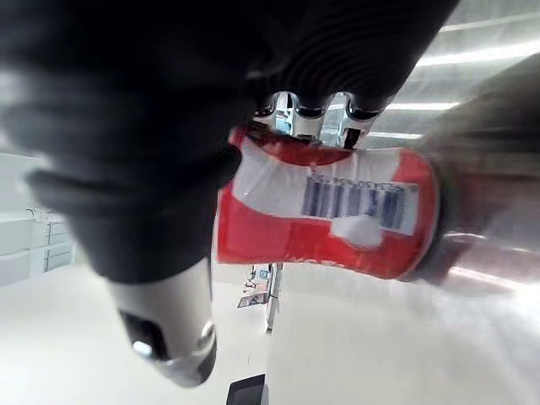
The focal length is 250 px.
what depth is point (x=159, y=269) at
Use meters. Point (x=159, y=269) is at a depth of 0.061 m.
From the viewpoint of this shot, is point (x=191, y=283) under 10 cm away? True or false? true
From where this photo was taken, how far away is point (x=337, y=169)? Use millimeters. The distance between the lens and point (x=337, y=169) is 87 mm.
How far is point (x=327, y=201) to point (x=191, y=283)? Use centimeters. The straight-line distance between point (x=327, y=201) and point (x=191, y=283) is 4.9 cm.
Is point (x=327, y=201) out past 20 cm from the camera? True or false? false
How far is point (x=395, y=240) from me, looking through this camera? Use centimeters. The depth of point (x=395, y=240) is 8.7 cm.
